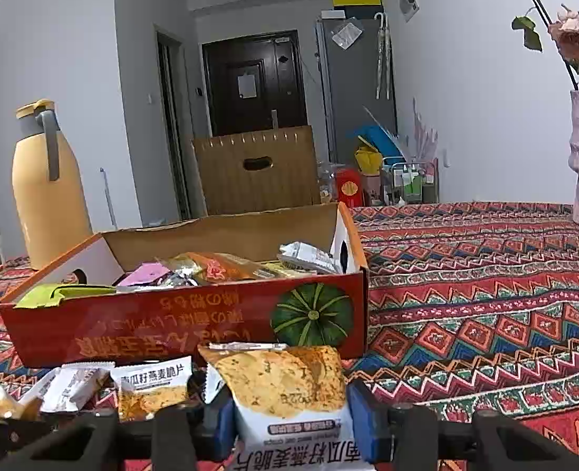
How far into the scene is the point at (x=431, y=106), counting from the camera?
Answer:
About 2007 millimetres
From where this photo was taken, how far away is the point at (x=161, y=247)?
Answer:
About 499 millimetres
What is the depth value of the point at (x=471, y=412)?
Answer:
About 204 millimetres
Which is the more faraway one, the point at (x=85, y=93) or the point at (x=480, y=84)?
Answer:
The point at (x=85, y=93)
